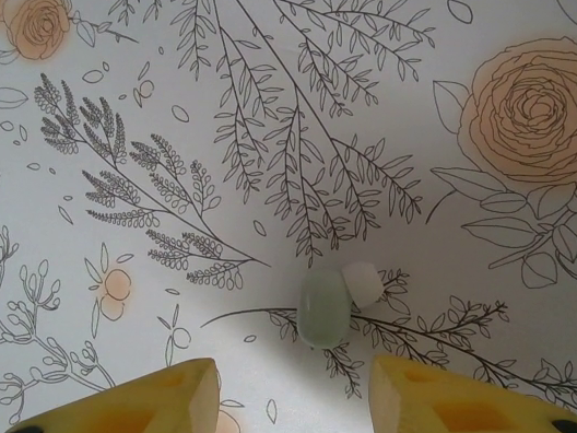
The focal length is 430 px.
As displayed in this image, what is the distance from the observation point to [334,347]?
124 mm

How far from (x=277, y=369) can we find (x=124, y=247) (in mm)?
66

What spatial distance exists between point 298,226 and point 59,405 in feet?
0.35

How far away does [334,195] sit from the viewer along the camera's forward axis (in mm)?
126

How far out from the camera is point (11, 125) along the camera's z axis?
0.16 m

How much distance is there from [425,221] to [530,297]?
0.03 metres

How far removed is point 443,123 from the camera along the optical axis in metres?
0.12

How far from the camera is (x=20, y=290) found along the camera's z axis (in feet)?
0.52

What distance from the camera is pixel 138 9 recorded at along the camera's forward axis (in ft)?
0.49

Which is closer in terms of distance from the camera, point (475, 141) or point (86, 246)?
point (475, 141)

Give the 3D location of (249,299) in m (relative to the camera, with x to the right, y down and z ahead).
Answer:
(-0.012, 0.025, 0.132)

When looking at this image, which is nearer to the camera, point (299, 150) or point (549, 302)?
point (549, 302)

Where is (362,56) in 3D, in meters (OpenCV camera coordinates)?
(0.022, -0.047, 0.126)

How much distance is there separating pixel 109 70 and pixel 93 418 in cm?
12.3

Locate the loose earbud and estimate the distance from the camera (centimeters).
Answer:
(324, 309), 12.4 centimeters

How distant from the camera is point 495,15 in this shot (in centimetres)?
11.6

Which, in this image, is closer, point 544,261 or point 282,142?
point 544,261

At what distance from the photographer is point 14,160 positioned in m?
0.16
